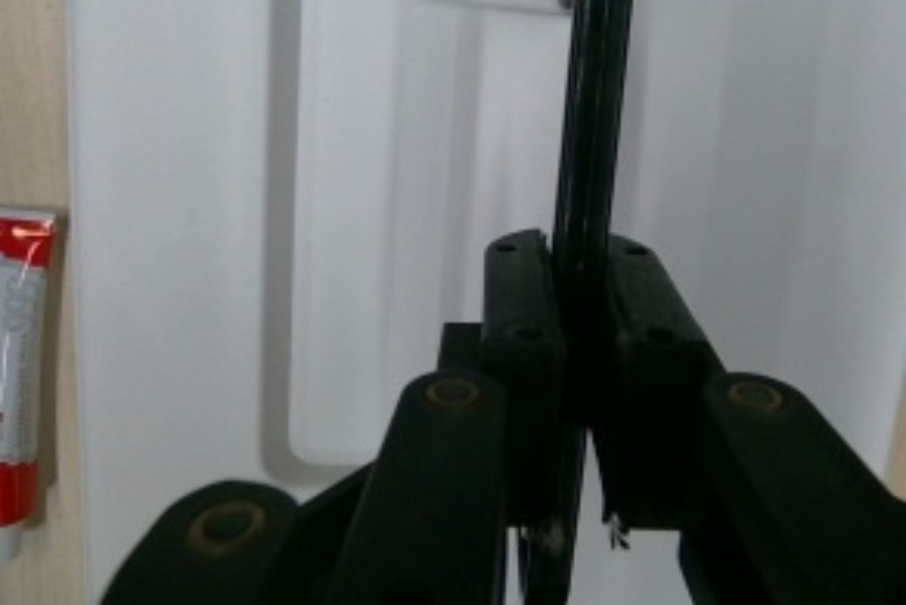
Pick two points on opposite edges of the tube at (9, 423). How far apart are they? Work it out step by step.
Real size: about 13.4 cm
Endpoints: (9, 209), (9, 560)
Size in the image = 560 - 209 = 351 px
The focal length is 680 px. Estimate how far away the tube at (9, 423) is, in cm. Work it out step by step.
Depth = focal length * real size / size in the image = 680 * 13.4 / 351 = 26.0 cm
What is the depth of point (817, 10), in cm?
29.0
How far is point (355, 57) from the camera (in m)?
0.26
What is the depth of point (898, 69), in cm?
30.3
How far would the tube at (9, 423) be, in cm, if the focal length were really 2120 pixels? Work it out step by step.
Depth = focal length * real size / size in the image = 2120 * 13.4 / 351 = 80.9 cm
